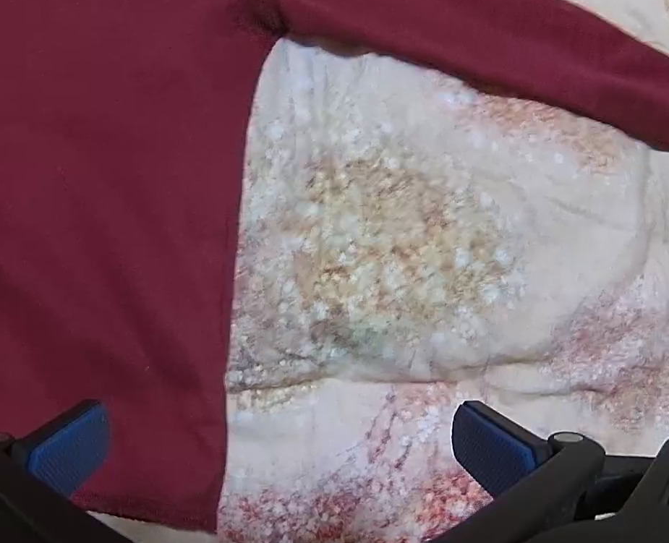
In terms of distance from the camera, by what margin does the spot at pixel (444, 157) exceed the dark red long-sleeved shirt at (9, 152)? I need it in centimeters. Roughly is fine.

6cm

Is the floral bedspread at (421, 246) less than 10cm away from where the picture was taken? Answer yes or no.

no

For my depth test, please say which of the spot at pixel (28, 520) and the spot at pixel (69, 199) is the farther object.

the spot at pixel (69, 199)

need distance the floral bedspread at (421, 246) to the dark red long-sleeved shirt at (9, 152)
I need it in centimeters. Roughly is fine.

28cm

distance camera the spot at pixel (368, 229)
I need it in centimeters. Roughly is fine.

34cm

Depth reading at the spot at pixel (176, 172)? I need it in centimeters. Roughly is fine.

32cm

